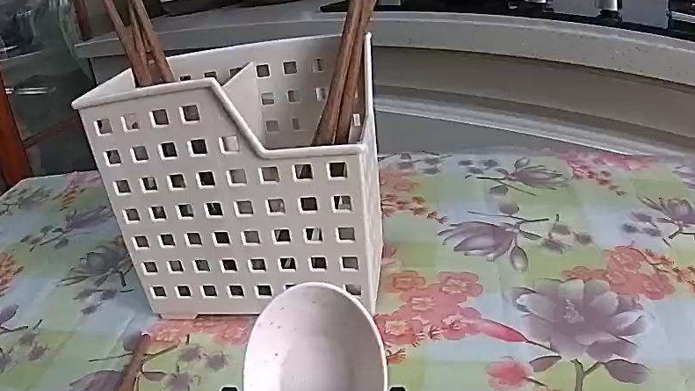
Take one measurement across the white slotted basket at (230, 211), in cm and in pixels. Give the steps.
Real size: about 16.1 cm
Edges: (220, 49), (236, 313)
Size in pixels = sqrt((236 - 220)^2 + (313 - 49)^2) = 264 px
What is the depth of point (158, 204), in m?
0.28
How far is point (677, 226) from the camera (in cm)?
34.6
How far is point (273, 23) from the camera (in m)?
0.80
